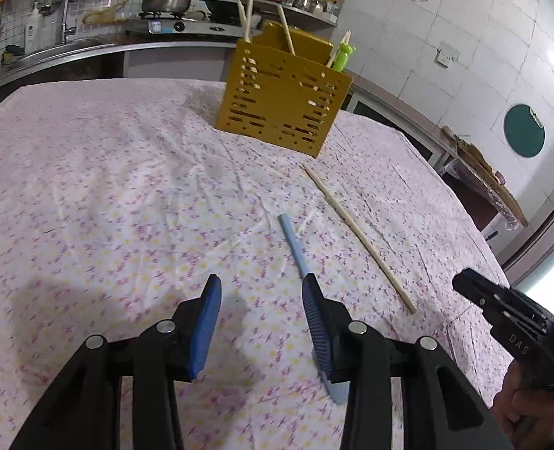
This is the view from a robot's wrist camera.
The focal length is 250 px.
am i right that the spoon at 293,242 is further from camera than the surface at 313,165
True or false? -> false
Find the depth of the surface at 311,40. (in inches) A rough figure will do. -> 11 inches
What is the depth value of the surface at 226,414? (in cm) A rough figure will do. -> 11 centimetres
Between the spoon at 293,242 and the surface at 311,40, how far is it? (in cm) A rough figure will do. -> 30 centimetres
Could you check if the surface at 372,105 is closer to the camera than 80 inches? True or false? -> true
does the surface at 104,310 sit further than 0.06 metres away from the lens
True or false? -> true
